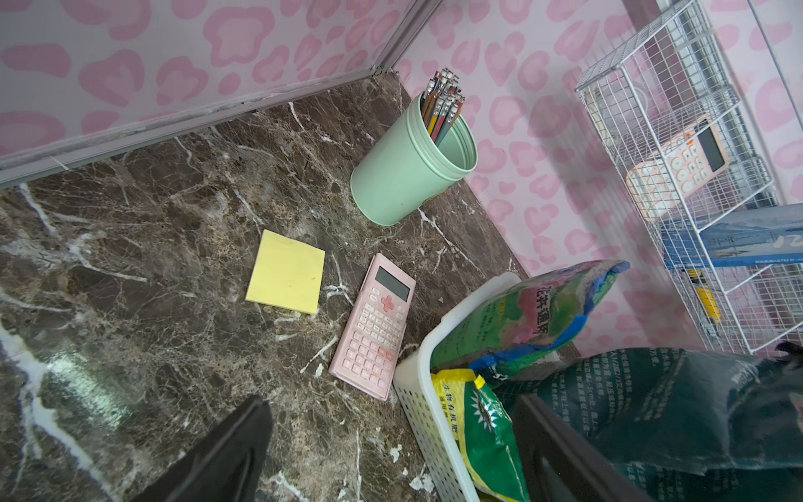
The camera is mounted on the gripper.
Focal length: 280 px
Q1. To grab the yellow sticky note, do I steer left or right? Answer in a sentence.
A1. I'd say left.

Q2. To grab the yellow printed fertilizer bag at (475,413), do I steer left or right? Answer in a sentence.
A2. I'd say right.

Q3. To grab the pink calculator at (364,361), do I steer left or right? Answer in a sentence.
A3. I'd say left.

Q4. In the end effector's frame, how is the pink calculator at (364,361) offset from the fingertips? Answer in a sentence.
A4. You'd move 1.3 inches left, 6.7 inches down and 7.0 inches forward.

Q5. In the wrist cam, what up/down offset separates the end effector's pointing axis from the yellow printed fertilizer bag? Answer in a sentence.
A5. Offset is 6.4 inches down.

